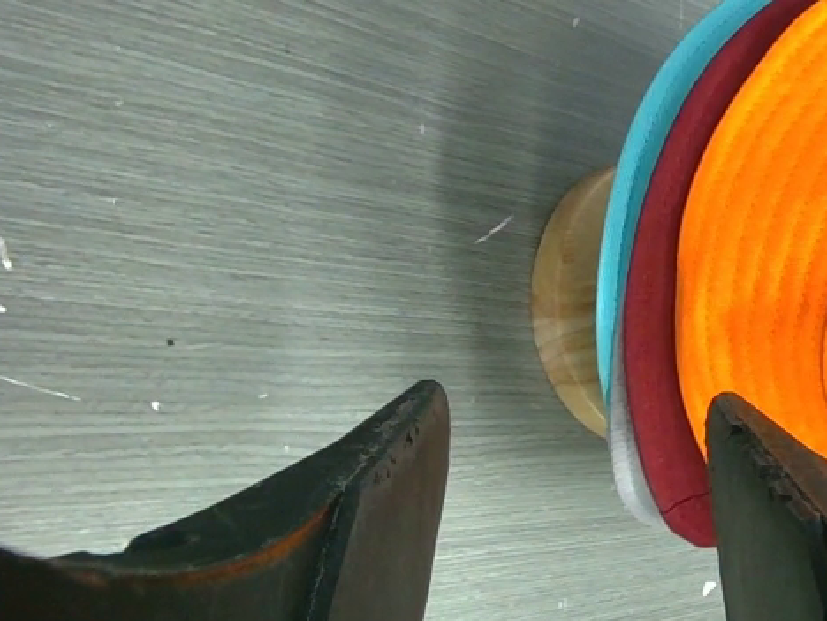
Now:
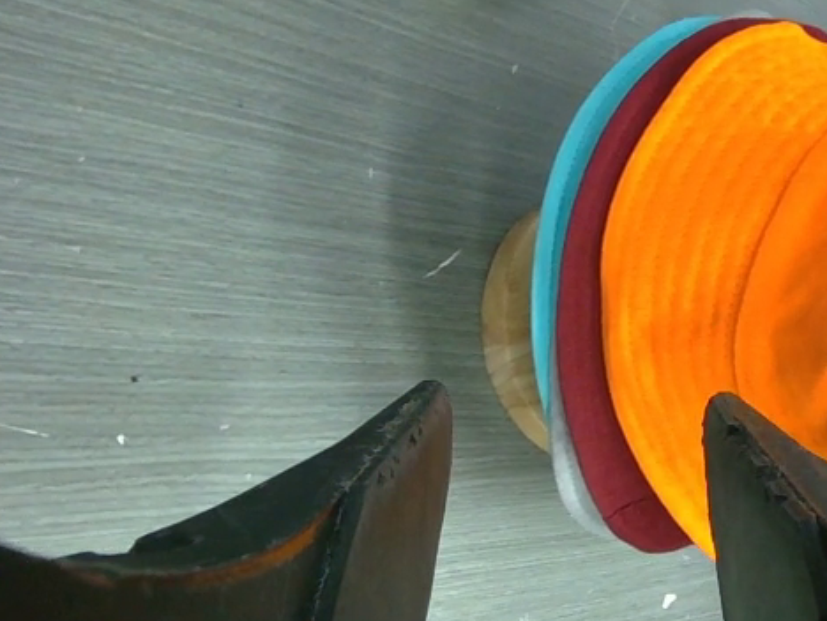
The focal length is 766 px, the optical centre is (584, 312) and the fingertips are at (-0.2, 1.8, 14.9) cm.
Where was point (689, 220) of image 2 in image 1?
[780, 199]
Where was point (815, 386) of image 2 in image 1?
out of view
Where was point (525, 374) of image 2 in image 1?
[577, 351]
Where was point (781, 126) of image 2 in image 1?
out of view
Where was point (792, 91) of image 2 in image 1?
out of view
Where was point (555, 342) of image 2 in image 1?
[622, 325]
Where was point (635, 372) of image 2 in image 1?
[709, 362]
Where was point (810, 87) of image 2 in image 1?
out of view
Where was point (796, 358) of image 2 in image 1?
out of view
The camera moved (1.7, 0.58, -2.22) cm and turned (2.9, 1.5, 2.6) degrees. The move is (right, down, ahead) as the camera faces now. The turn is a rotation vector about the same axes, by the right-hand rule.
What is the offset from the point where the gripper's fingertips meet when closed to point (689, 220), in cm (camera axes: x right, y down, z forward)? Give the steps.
Match in image 1: (780, 199)
Lens distortion: small
With the camera's turn undone = (780, 199) rotated by (-2.9, -1.5, -2.6) degrees = (753, 231)
Disparity in x = 753 - 689 = 64 px
Pixels from centre = 753 - 584 = 169 px
Depth = (focal length * move right - pixels from centre * move ahead) / disparity = (766 * 1.7 - 169 * (-2.22)) / 64 = (1302.2 - (-375.18)) / 64 = 1677.38 / 64 = 26.2 cm
Right of the camera = (x - centre x) * depth / focal length = (689 - 584) * 26.2 / 766 = 3.6 cm
Down from the camera = (y - centre y) * depth / focal length = (220 - 312) * 26.2 / 766 = -3.1 cm
Offset = (right, down, depth) - fingertips = (3.6, -3.1, 26.2) - (-0.2, 1.8, 14.9) = (3.8, -4.9, 11.3) cm
Would the fingertips close on that exact spot? no
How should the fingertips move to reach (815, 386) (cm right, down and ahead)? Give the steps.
Match in image 1: out of view, so can't triangulate
Depth by eye: about 23.6 cm
Right of the camera = (x - centre x) * depth / focal length = (815 - 584) * 23.6 / 766 = 7.1 cm
Down from the camera = (y - centre y) * depth / focal length = (386 - 312) * 23.6 / 766 = 2.3 cm
Offset = (right, down, depth) - fingertips = (7.1, 2.3, 23.6) - (-0.2, 1.8, 14.9) = (7.3, 0.5, 8.7) cm
Would the fingertips close on that exact spot? no
